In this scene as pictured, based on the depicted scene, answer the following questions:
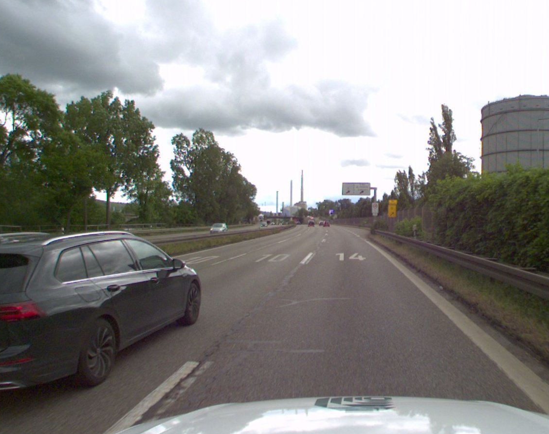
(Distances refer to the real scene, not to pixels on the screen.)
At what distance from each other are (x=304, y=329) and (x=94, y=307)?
2.91 metres

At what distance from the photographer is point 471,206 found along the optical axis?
40.5 ft

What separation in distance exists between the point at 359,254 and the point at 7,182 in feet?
130

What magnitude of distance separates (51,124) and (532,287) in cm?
5138

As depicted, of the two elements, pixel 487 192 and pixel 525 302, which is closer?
pixel 525 302

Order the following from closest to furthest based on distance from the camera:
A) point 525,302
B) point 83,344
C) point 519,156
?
point 83,344, point 525,302, point 519,156

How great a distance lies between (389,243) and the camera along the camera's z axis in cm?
2482

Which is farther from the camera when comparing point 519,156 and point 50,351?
point 519,156

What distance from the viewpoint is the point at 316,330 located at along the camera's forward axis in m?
6.66

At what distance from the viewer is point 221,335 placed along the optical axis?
6599 millimetres

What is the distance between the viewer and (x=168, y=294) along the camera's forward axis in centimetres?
653

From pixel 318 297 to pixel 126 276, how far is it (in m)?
4.55

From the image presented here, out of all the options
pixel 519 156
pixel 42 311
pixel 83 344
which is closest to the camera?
pixel 42 311

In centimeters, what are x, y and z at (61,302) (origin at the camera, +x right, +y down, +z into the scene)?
(-175, 72, 435)

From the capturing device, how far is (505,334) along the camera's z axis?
5.69 meters

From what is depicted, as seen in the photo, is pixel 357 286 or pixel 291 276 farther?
pixel 291 276

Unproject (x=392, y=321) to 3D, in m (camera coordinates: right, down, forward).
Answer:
(1.82, 1.55, 6.90)

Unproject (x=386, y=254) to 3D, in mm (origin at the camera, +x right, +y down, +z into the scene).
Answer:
(5007, 1611, 20084)

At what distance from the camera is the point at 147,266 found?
6028 mm

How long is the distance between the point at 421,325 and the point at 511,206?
398 cm

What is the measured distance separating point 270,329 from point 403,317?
2.10 m

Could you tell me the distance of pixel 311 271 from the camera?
1424cm

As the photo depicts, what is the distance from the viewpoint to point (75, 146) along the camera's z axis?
161 ft
